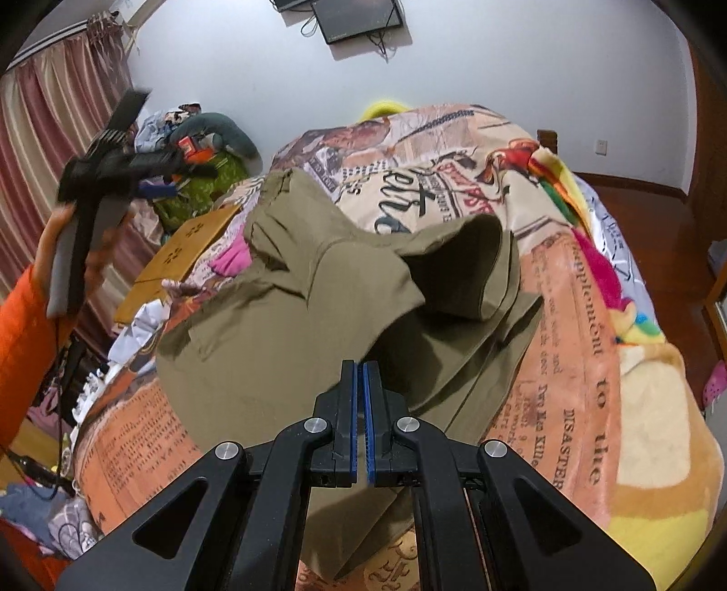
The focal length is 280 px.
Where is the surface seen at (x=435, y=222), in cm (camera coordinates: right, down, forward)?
(10.8, -10.5, 35.4)

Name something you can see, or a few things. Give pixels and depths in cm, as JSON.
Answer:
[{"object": "pants", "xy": [282, 346], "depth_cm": 21.3}]

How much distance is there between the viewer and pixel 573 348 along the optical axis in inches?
7.24

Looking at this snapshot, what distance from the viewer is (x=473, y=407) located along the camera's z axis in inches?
6.83

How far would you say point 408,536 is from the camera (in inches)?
4.21

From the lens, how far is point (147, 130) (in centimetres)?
132.9

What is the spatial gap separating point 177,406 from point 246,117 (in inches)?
72.25

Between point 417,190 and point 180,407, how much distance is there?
40.5 cm

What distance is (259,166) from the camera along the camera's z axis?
1666 millimetres

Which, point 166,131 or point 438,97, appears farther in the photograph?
point 166,131

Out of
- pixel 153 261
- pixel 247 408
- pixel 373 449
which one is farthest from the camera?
pixel 153 261

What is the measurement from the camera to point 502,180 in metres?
0.336

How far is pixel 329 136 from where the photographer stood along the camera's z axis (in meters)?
0.737

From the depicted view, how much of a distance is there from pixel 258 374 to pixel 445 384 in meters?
0.133

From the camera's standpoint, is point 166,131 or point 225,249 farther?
point 166,131

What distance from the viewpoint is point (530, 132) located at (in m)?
1.099

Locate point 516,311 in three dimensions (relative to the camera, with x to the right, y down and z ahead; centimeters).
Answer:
(14.6, 0.9, 22.4)

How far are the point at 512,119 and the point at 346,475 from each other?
65.69 inches
